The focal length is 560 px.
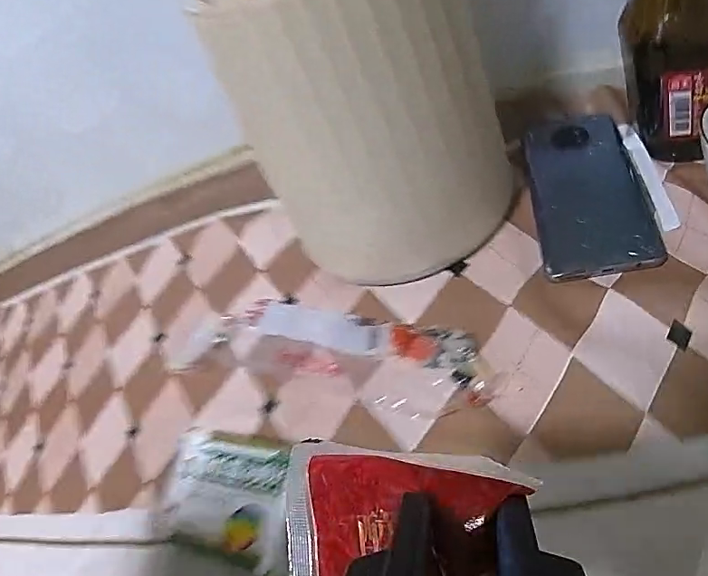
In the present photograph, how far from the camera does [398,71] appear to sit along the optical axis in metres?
0.250

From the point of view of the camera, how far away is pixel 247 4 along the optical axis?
232 millimetres

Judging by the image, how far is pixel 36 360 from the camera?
487 millimetres

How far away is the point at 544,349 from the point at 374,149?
13.7 cm

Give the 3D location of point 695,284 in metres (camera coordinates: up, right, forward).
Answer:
(0.007, 0.192, 0.279)

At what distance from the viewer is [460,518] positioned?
0.110 metres

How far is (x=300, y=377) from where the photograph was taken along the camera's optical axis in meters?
0.341

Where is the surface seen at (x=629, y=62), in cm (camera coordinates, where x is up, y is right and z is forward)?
(15.7, 17.3, 32.3)

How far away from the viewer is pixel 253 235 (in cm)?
46.2

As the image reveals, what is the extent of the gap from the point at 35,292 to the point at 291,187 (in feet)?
1.389

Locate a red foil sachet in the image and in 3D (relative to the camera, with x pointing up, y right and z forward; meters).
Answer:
(377,487), at (-0.044, 0.004, 0.121)

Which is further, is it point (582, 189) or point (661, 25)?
point (582, 189)

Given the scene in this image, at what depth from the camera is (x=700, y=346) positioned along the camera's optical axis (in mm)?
253

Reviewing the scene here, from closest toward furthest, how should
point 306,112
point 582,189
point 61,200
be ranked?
point 306,112
point 582,189
point 61,200

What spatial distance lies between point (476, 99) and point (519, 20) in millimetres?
133

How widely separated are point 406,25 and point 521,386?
187mm

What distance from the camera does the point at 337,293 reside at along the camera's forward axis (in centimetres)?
37.6

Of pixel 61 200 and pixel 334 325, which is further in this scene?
pixel 61 200
